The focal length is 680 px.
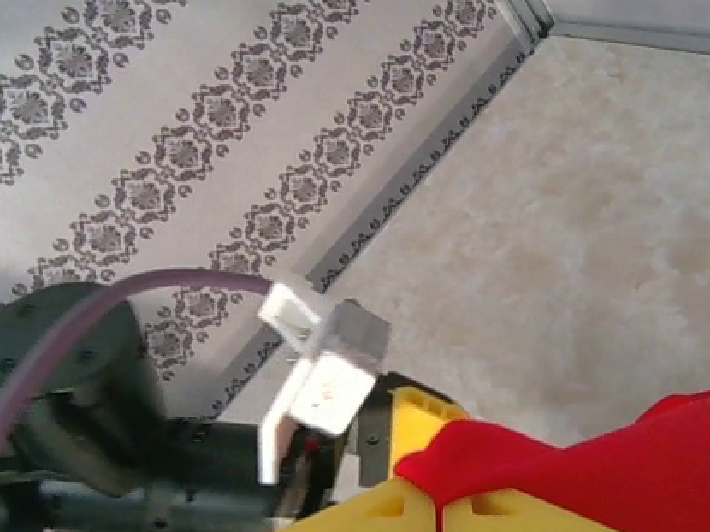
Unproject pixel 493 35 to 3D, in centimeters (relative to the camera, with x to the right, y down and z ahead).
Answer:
(17.9, -29.9, 85.0)

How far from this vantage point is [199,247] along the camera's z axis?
0.782 m

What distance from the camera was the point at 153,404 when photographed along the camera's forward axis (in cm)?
28.7

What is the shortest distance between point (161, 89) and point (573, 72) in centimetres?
43.9

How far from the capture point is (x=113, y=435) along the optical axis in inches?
10.65

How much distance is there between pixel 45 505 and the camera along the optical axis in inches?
12.02

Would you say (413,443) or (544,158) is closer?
(413,443)

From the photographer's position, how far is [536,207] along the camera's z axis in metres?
0.641

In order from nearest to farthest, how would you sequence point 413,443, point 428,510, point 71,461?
point 428,510 < point 71,461 < point 413,443

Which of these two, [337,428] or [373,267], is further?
[373,267]

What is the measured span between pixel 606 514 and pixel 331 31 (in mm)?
732

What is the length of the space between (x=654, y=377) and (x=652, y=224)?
0.141 m

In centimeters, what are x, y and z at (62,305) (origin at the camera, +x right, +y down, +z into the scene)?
(-11.3, 1.5, 27.6)

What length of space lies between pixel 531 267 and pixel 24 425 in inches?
17.60

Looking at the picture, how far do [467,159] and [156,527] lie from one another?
1.823 feet

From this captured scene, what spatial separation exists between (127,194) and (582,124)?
1.562 feet

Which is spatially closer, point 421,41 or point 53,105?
point 53,105

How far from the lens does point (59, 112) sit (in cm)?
67.0

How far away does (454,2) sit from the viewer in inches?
31.86

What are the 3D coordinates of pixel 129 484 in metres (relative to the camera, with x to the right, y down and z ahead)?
(-0.092, 0.090, 0.289)

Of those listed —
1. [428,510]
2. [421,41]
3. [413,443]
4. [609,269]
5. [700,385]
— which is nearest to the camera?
[428,510]

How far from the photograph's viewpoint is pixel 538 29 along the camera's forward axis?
2.776 feet

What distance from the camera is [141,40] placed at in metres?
0.678
